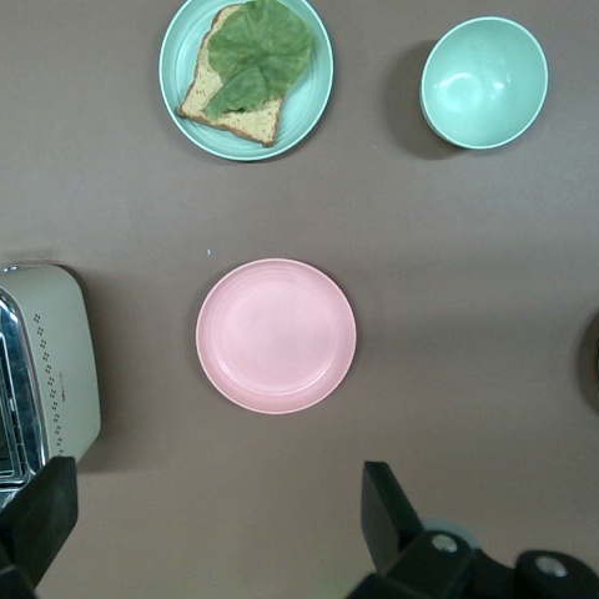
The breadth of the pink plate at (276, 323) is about 0.199 m.
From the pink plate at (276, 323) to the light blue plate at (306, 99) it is 0.272 m.
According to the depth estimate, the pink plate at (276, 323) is 0.619 m from the camera.
